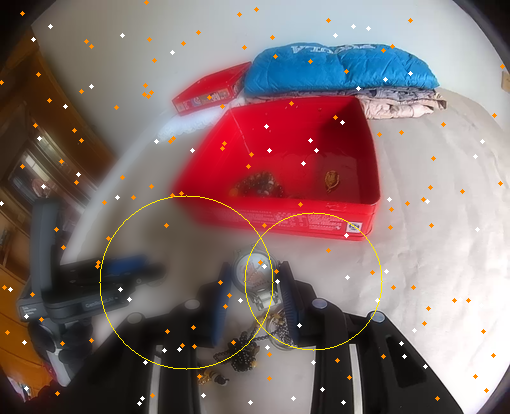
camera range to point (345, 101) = 27 cm
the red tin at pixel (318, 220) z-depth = 19 cm
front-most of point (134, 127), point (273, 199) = Point (273, 199)
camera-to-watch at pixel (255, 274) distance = 12 cm
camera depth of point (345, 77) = 30 cm
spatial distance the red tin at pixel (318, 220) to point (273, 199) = 5 cm
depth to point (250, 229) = 25 cm
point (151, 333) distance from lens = 6 cm
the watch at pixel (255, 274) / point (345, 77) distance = 42 cm
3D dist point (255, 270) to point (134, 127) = 134 cm
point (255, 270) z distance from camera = 12 cm
